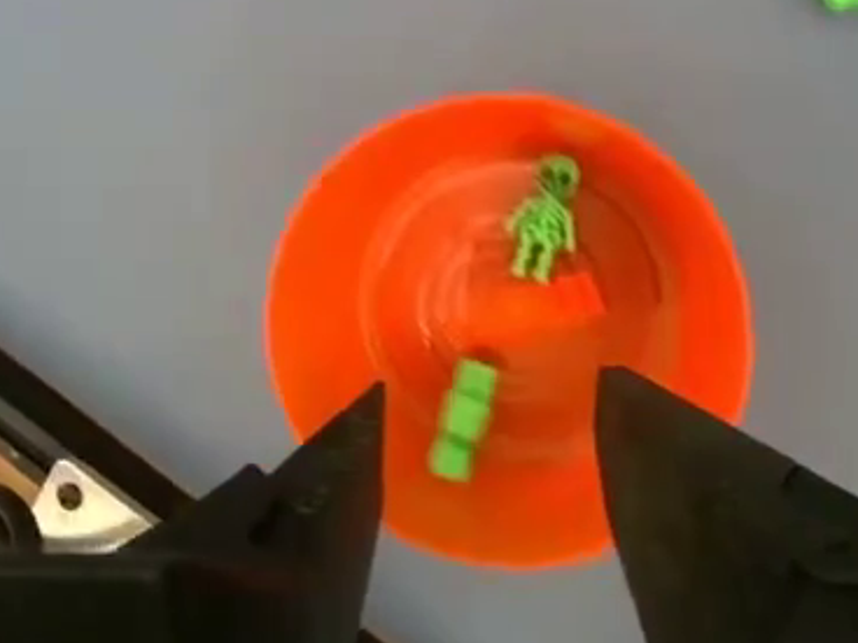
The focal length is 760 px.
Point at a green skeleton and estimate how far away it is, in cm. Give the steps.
Location: (539, 222)
Opposite edges: (537, 280), (546, 159)
Span in pixels = √((546 − 537)² + (280 − 159)²) = 121 px
Real span ≈ 3.4 cm
Distance from the camera = focal length × real span / span in pixels = 760 × 3.4 / 121 = 21.4 cm
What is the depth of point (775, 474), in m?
0.073
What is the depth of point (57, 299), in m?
0.268
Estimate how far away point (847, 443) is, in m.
0.215
